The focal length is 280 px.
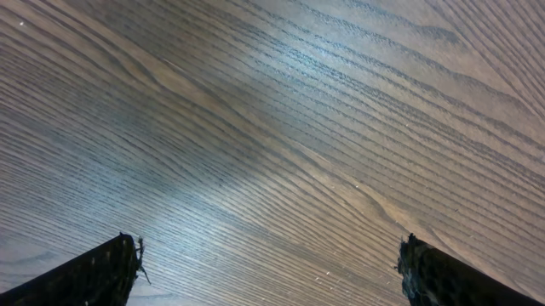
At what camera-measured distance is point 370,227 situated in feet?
0.765

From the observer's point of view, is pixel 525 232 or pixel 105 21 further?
pixel 525 232

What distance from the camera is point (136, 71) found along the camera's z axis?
0.539 ft

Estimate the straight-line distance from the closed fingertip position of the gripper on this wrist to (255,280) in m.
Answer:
0.160

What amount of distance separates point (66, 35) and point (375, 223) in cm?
25.0

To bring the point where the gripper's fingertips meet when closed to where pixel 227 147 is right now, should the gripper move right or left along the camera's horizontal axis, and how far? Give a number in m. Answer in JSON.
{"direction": "left", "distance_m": 0.030}

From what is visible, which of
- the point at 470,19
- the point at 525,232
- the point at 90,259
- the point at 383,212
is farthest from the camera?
the point at 525,232

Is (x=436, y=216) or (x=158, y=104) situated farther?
(x=436, y=216)

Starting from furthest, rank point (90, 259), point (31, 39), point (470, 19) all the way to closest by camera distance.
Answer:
point (470, 19)
point (31, 39)
point (90, 259)

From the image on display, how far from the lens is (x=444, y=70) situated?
19.1 centimetres

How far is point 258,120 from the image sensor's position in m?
0.186

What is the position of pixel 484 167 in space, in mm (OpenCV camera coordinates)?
(176, 12, 227)

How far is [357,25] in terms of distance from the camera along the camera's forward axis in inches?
6.78

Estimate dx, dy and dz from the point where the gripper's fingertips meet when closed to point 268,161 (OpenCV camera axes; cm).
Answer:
(-0.2, -2.8, 10.2)

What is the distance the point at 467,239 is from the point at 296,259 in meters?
0.162

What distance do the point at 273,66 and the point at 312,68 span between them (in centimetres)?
2.5

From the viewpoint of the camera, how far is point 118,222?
199 millimetres

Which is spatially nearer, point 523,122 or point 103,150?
point 103,150

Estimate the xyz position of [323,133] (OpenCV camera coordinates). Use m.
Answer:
(0.035, -0.015, 0.196)

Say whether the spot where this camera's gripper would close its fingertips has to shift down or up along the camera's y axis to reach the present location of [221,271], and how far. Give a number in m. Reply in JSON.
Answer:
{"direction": "down", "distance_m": 0.064}

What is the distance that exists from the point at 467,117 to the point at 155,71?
22.3 centimetres

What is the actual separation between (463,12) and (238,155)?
17.6cm

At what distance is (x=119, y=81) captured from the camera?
16.5 centimetres

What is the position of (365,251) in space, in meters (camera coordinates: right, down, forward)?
(0.081, 0.086, 0.242)

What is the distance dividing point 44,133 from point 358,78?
20.2 centimetres

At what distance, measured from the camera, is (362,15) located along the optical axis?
0.171 m

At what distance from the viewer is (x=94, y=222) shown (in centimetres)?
19.6
